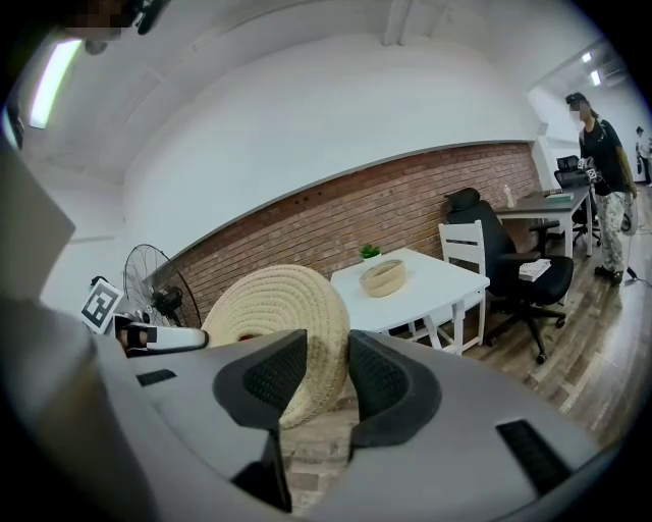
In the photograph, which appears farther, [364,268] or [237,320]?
[364,268]

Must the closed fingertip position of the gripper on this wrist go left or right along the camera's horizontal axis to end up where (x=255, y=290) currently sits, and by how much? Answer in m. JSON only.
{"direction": "left", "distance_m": 0.069}

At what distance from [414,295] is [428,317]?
12.3 centimetres

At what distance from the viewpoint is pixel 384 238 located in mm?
1170

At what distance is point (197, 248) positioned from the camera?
1343mm

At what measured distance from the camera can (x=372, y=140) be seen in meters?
0.94

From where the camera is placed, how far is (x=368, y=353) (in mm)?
85

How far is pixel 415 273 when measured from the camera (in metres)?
0.64

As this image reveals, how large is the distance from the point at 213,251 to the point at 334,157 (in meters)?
1.39

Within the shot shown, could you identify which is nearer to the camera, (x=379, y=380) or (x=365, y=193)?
(x=379, y=380)

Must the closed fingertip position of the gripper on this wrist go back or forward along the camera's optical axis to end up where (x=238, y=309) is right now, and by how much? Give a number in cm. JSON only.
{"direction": "forward", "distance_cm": 5.1}

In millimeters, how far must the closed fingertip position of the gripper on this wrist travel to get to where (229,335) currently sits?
121

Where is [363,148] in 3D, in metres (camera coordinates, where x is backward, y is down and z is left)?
(-0.953, -0.790, -0.258)

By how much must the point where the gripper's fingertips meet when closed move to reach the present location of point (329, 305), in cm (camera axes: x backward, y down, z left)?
(-1.2, -1.6, -0.9)

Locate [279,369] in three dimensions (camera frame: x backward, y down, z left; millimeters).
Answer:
(-77, 65, 28)

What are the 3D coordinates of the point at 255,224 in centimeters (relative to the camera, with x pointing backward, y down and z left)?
(-124.7, -29.2, 62.2)

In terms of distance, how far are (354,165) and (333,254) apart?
681 millimetres

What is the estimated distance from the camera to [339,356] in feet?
0.34

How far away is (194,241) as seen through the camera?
3.855 ft

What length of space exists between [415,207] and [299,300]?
130.1 centimetres

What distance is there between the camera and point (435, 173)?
3.418 feet

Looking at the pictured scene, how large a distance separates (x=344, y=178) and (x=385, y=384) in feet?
4.17

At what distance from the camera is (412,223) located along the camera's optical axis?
1131 mm

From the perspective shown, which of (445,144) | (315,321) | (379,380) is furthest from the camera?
(445,144)

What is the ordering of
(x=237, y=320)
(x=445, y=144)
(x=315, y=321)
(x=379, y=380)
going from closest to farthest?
(x=379, y=380) → (x=315, y=321) → (x=237, y=320) → (x=445, y=144)

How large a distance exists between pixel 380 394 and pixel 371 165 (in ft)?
4.14

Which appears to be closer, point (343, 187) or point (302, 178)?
point (302, 178)
